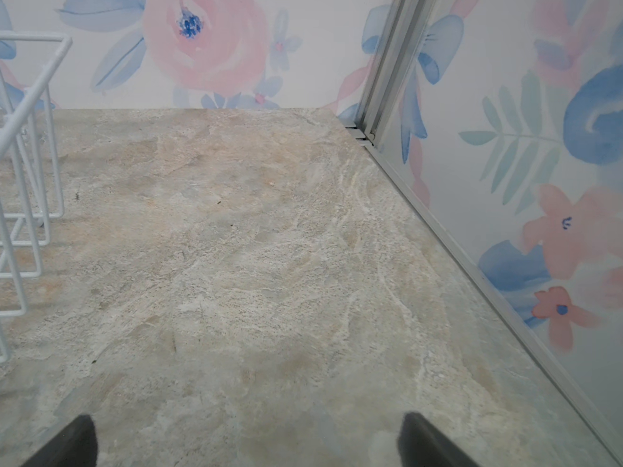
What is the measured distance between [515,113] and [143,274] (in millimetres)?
348

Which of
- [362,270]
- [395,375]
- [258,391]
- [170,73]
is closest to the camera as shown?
[258,391]

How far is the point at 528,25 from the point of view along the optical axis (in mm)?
325

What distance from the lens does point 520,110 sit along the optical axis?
332 mm

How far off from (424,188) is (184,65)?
327 mm

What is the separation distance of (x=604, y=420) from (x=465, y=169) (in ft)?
0.75

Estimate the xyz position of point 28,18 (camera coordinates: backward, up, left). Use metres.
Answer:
(-0.286, 0.207, 0.286)

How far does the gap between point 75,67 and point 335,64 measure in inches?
12.49

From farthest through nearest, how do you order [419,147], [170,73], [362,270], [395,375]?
[419,147], [170,73], [362,270], [395,375]

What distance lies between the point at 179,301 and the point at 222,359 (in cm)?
4.9

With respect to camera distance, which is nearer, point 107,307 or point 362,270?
point 107,307

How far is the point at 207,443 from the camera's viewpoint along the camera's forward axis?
151 millimetres

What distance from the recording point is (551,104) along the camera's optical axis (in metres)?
0.31

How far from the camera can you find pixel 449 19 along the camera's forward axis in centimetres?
39.5

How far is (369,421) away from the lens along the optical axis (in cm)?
18.4

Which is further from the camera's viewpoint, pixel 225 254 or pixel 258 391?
pixel 225 254

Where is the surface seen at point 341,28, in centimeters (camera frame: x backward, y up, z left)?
(-42.1, 23.5, -3.2)

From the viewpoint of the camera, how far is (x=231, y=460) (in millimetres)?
150

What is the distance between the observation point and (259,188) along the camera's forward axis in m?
0.31

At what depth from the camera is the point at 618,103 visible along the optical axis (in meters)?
0.28

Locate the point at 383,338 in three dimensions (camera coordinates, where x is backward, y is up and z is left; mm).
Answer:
(-225, -67, -46)

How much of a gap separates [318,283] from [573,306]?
0.21 metres

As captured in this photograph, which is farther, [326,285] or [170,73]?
[170,73]
